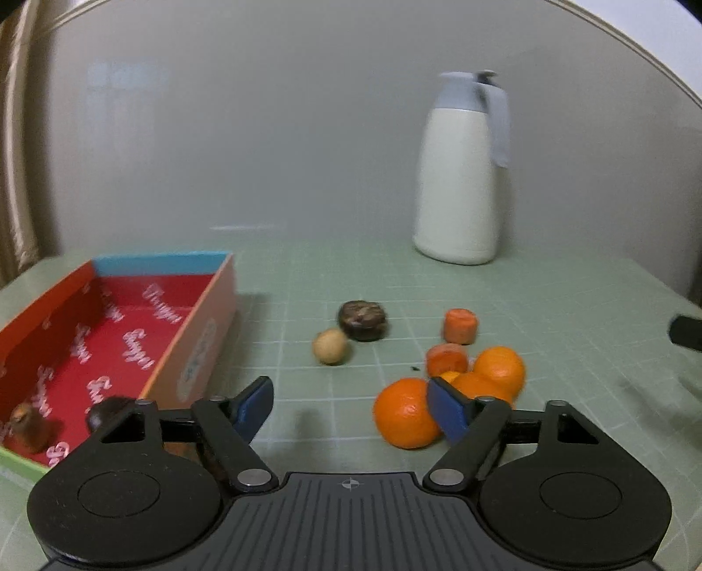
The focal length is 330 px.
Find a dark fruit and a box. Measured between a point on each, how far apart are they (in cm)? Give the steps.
Dark fruit: pixel (362, 319), depth ≈ 26.1 cm
Box: pixel (130, 326), depth ≈ 26.2 cm
Offset in the image plane ≈ 21.9 cm
Depth offset = 26.2 − 26.1 = 0.1 cm
Distance = √(offset in the image plane² + depth offset²) = √(21.9² + 0.1²) = 21.9 cm
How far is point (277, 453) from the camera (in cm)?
16.7
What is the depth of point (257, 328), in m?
0.281
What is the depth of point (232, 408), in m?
0.105
